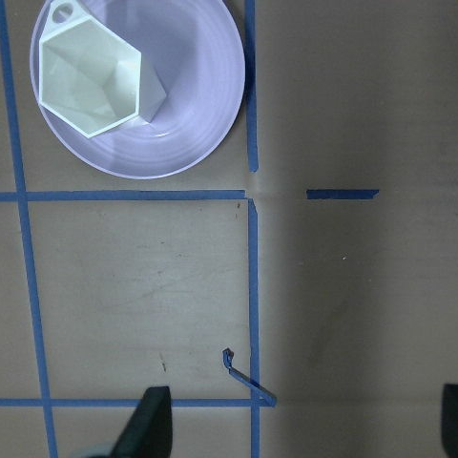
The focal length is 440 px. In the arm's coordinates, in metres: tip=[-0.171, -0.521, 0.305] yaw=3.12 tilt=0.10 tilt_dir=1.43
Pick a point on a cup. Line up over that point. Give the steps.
Cup: at (92, 77)
Spot straight below the gripper: (289, 225)
Error right in the image: about -0.182 m
Error up in the image: about 0.146 m
Image right, in the arm's axes = (cos(yaw), sin(yaw)) = (cos(3.12), sin(3.12)) = (-1.000, 0.022)
Image up, in the arm's axes = (-sin(yaw), cos(yaw)) = (-0.022, -1.000)
Move = error right * image right + error up * image up = -0.182 * (-1.000, 0.022) + 0.146 * (-0.022, -1.000) = (0.179, -0.150) m
Goal = tip + move = (-0.171, -0.521) + (0.179, -0.150) = (0.008, -0.671) m
Length of the move = sqrt(0.179^2 + (-0.150)^2) = 0.234 m
Lined up to begin with (within 0.02 m)? 0.234 >= 0.02, so no
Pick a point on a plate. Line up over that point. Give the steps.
Plate: at (200, 106)
Spot straight below the gripper: (289, 225)
Error right in the image: about -0.087 m
Error up in the image: about 0.121 m
Image right, in the arm's axes = (cos(yaw), sin(yaw)) = (cos(3.12), sin(3.12)) = (-1.000, 0.022)
Image up, in the arm's axes = (-sin(yaw), cos(yaw)) = (-0.022, -1.000)
Move = error right * image right + error up * image up = -0.087 * (-1.000, 0.022) + 0.121 * (-0.022, -1.000) = (0.084, -0.123) m
Goal = tip + move = (-0.171, -0.521) + (0.084, -0.123) = (-0.087, -0.644) m
Length of the move = sqrt(0.084^2 + (-0.123)^2) = 0.149 m
Lined up to begin with (within 0.02 m)? 0.149 >= 0.02, so no
